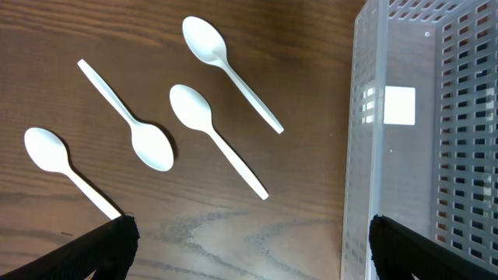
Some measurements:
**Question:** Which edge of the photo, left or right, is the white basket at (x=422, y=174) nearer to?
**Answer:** right

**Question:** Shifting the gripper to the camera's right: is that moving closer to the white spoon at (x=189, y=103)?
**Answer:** no

